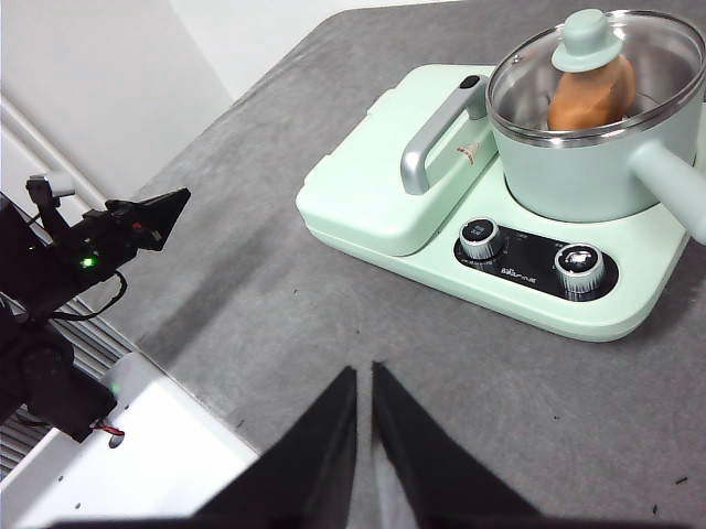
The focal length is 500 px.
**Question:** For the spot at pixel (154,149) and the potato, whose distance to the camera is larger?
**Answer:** spot at pixel (154,149)

